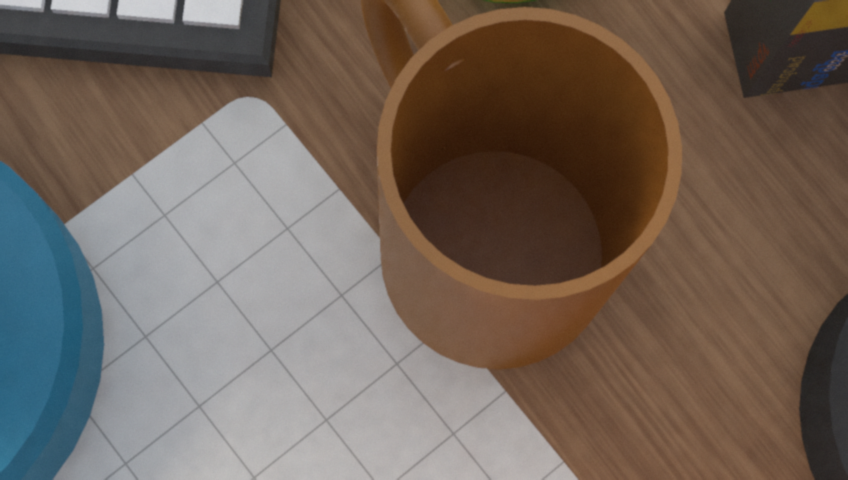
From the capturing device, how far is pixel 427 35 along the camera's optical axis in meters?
0.315

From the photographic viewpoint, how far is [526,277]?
387mm

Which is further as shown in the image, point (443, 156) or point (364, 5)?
point (443, 156)

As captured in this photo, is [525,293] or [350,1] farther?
[350,1]

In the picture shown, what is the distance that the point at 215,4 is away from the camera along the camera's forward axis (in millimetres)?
391

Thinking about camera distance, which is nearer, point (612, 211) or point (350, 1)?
point (612, 211)

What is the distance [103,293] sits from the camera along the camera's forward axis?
38.7cm

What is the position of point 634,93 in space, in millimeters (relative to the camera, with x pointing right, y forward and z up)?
(48, 309, 33)

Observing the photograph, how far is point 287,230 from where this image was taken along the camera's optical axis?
39.3 cm

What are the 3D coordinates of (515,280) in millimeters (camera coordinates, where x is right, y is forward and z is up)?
(26, 387, -12)

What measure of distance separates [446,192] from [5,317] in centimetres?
12.7

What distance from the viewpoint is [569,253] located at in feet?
1.277

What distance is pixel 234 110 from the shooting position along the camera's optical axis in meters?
0.401

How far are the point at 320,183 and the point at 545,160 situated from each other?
0.066 m

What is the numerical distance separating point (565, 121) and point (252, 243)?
0.099 meters

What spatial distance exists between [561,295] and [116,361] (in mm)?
152

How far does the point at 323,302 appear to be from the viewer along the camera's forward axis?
1.273ft
